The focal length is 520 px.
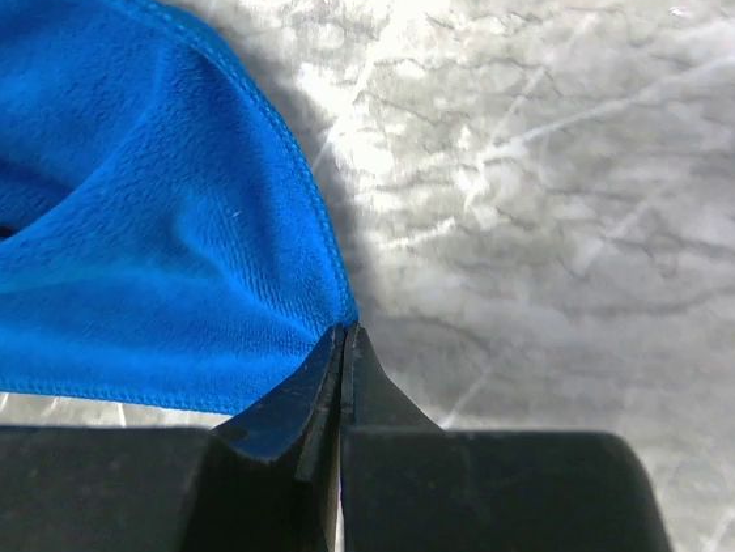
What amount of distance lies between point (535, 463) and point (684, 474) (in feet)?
0.53

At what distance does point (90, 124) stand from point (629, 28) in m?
0.13

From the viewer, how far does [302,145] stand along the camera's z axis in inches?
5.26

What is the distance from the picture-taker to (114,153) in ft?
0.43

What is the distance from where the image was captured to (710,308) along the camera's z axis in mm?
135

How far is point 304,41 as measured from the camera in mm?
123

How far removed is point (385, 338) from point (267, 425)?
0.08 meters

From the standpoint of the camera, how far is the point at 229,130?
13.0 centimetres

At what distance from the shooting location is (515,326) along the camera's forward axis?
14.6 centimetres

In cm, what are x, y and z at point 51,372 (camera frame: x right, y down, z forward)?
(-10.7, 3.3, 17.2)

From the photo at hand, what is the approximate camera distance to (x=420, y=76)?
12.2 centimetres

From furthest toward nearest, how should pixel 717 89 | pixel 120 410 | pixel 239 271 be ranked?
pixel 120 410 → pixel 239 271 → pixel 717 89

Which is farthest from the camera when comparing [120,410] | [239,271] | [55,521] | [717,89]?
[120,410]

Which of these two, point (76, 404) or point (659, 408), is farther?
point (76, 404)

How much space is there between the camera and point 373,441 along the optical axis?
0.03 meters

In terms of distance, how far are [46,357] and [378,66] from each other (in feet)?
0.47

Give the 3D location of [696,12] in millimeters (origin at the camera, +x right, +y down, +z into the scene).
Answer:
(70, -56, 109)

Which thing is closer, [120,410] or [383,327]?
[383,327]

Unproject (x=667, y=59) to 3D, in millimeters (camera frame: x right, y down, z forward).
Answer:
(67, -48, 113)

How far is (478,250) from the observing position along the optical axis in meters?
0.14

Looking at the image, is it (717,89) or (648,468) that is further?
(648,468)

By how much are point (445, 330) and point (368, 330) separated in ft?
0.07

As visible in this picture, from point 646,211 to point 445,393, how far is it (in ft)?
0.25
